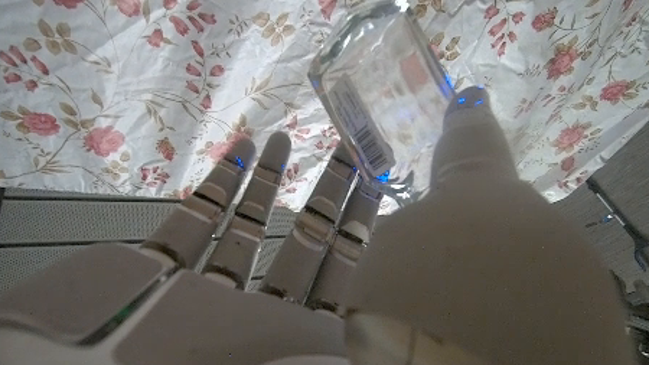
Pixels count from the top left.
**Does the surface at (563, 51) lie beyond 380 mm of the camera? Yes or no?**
yes

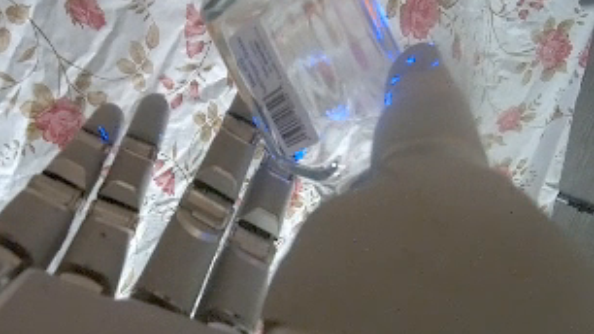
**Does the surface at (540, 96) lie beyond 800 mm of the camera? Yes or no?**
yes

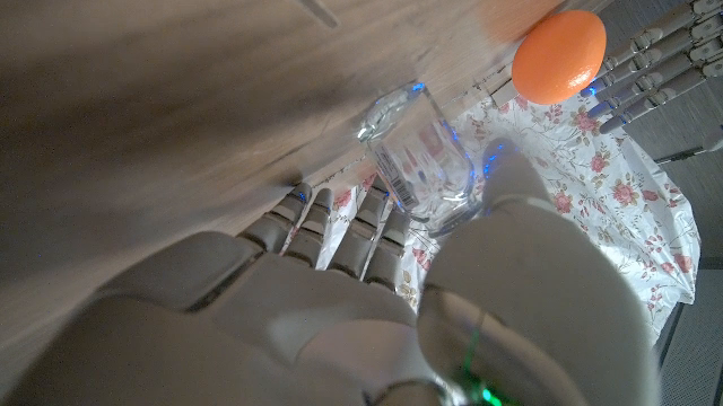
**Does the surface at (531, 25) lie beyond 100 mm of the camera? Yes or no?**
yes

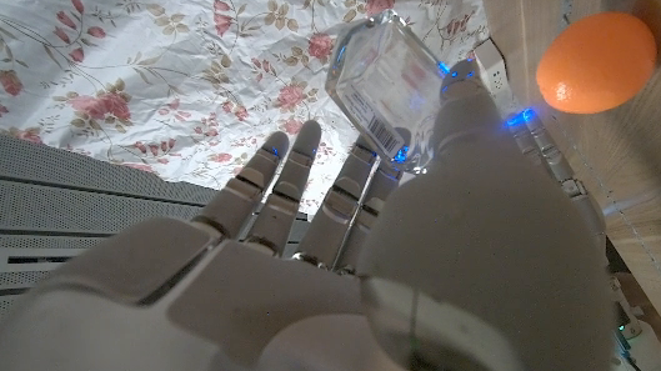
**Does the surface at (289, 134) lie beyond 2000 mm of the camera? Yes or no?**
no

